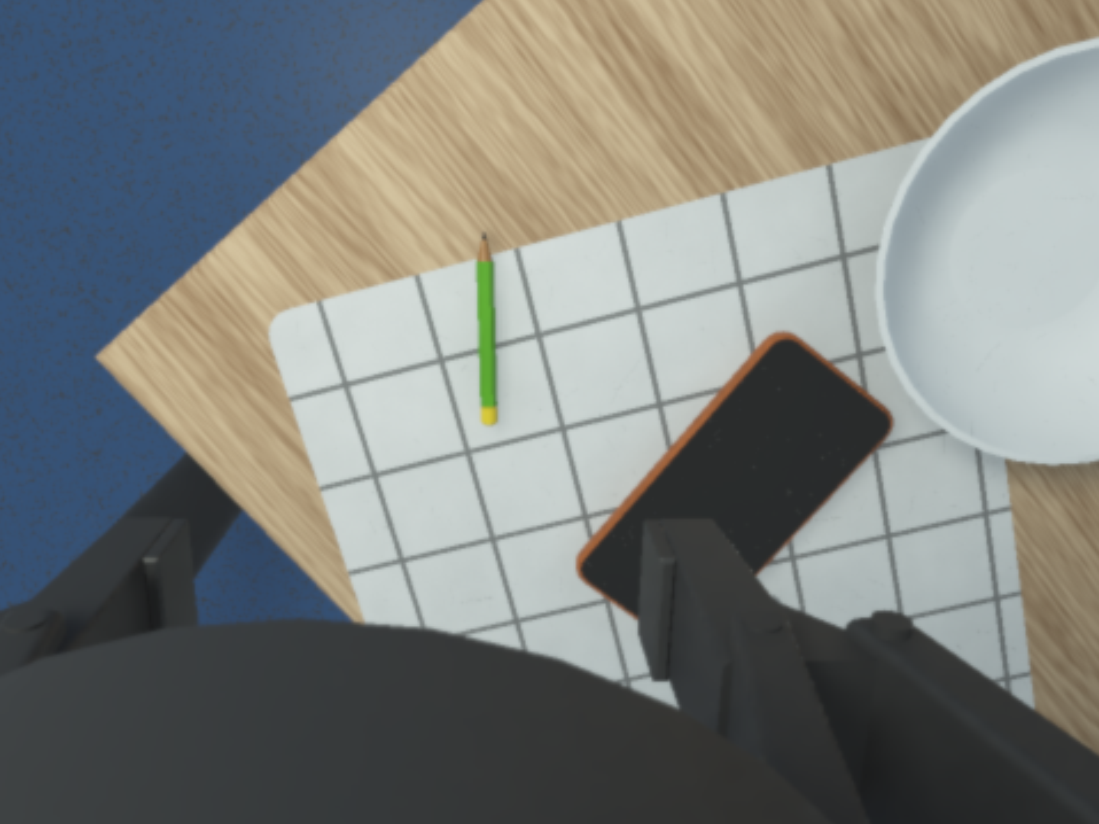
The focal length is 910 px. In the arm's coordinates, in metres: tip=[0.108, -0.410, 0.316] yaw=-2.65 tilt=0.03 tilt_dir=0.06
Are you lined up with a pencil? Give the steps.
Pencil: at (487, 336)
Spot straight below the gripper: (473, 294)
Offset right in the image ≈ 0.007 m
Offset up in the image ≈ -0.017 m
Image right, in the arm's axes = (cos(yaw), sin(yaw)) = (cos(-2.65), sin(-2.65)) = (-0.882, -0.472)
Image up, in the arm's axes = (-sin(yaw), cos(yaw)) = (0.472, -0.882)
Move = offset right × image right + offset up × image up = 0.007 × (-0.882, -0.472) + (-0.017) × (0.472, -0.882) = (-0.014, 0.012) m
Goal = tip + move = (0.108, -0.410) + (-0.014, 0.012) = (0.094, -0.398) m
Length of the move = √((-0.014)² + 0.012²) = 0.018 m
Lined up (within 0.02 m)? 0.018 < 0.02, so yes
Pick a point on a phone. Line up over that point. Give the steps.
Phone: at (746, 464)
Spot straight below the gripper: (473, 294)
Offset right in the image ≈ 0.125 m
Offset up in the image ≈ -0.075 m
Image right, in the arm's axes = (cos(yaw), sin(yaw)) = (cos(-2.65), sin(-2.65)) = (-0.882, -0.472)
Image up, in the arm's axes = (-sin(yaw), cos(yaw)) = (0.472, -0.882)
Move = offset right × image right + offset up × image up = 0.125 × (-0.882, -0.472) + (-0.075) × (0.472, -0.882) = (-0.146, 0.007) m
Goal = tip + move = (0.108, -0.410) + (-0.146, 0.007) = (-0.038, -0.403) m
Length of the move = √((-0.146)² + 0.007²) = 0.146 m
Lined up before moving (within 0.02 m)? 0.146 ≥ 0.02, so no
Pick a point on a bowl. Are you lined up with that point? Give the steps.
Bowl: at (1063, 255)
Spot straight below the gripper: (473, 294)
Offset right in the image ≈ 0.252 m
Offset up in the image ≈ 0.019 m
Image right, in the arm's axes = (cos(yaw), sin(yaw)) = (cos(-2.65), sin(-2.65)) = (-0.882, -0.472)
Image up, in the arm's axes = (-sin(yaw), cos(yaw)) = (0.472, -0.882)
Move = offset right × image right + offset up × image up = 0.252 × (-0.882, -0.472) + 0.019 × (0.472, -0.882) = (-0.213, -0.136) m
Goal = tip + move = (0.108, -0.410) + (-0.213, -0.136) = (-0.105, -0.546) m
Length of the move = √((-0.213)² + (-0.136)²) = 0.253 m
Lined up (within 0.02 m)? 0.253 ≥ 0.02, so no
